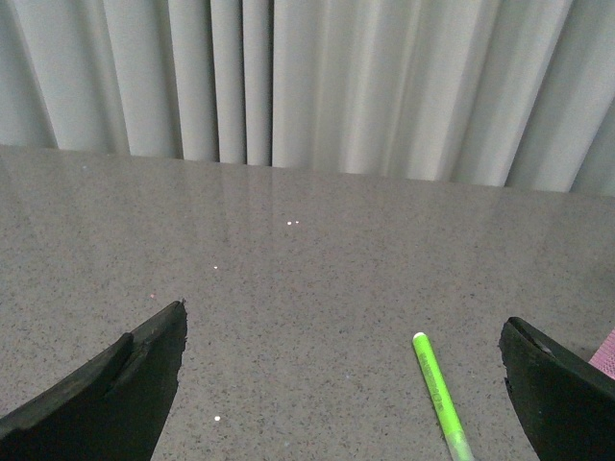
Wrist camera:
Gripper-to-green marker at (440, 398) alignment offset, please. Give it in cm. Roughly is fine. Leave out the unit. Count right and down as positive. Answer: 10, 20
How much reach is still needed along the approach axis to get level with the green marker at (440, 398) in cm? Roughly is fine. Leave out the unit. Answer: 13
